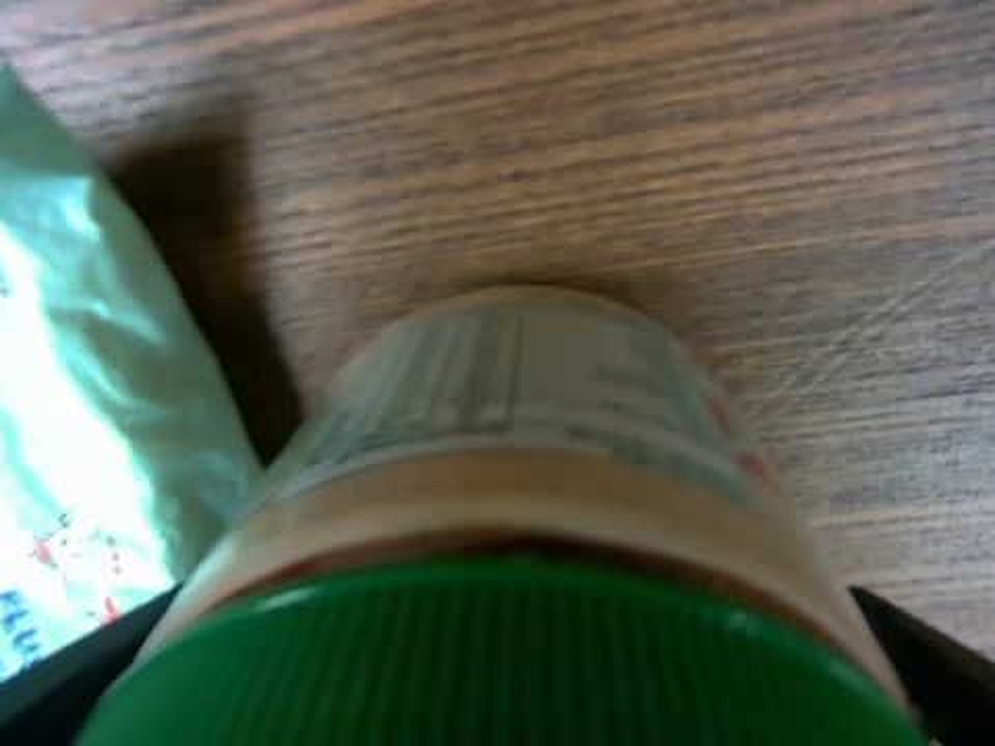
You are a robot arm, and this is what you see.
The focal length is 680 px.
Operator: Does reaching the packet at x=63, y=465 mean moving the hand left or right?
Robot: left
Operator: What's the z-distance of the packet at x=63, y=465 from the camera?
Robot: 8.5 centimeters
